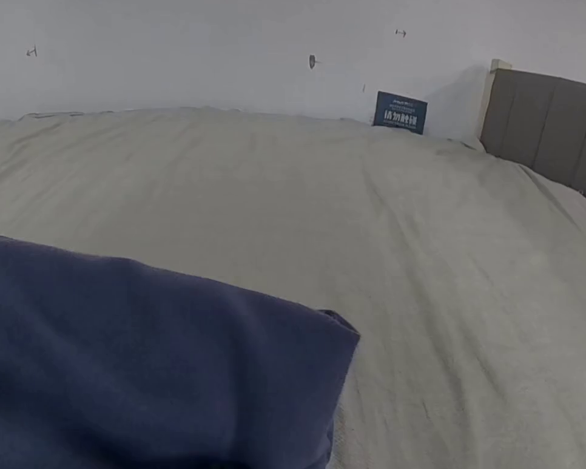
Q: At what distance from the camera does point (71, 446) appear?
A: 0.082 meters
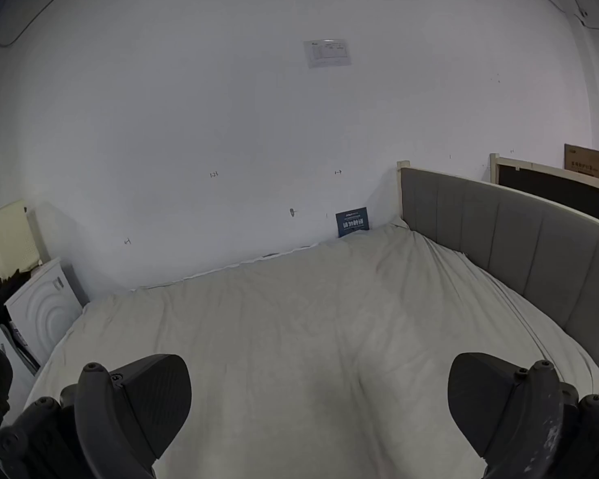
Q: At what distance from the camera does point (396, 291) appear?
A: 0.668 meters
